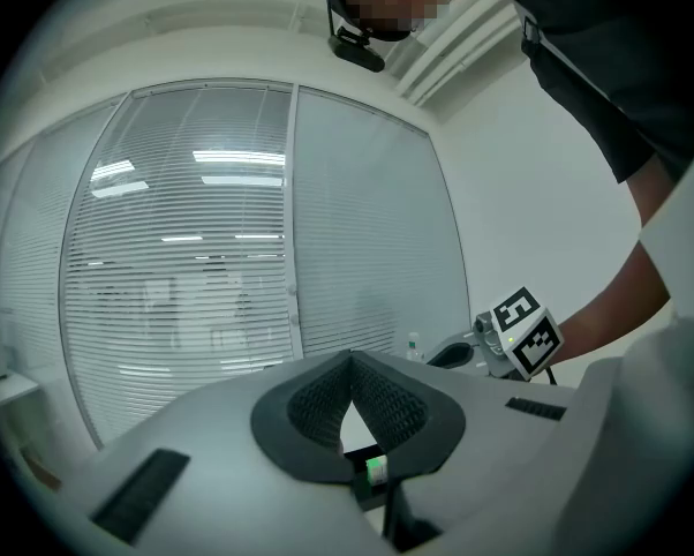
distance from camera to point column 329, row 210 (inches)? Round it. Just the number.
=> 28
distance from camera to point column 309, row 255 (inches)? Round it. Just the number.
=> 26
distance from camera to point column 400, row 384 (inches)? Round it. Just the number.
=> 3
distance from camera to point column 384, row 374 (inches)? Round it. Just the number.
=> 3
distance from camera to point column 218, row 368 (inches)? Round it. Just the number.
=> 19
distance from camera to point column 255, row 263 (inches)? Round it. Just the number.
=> 23
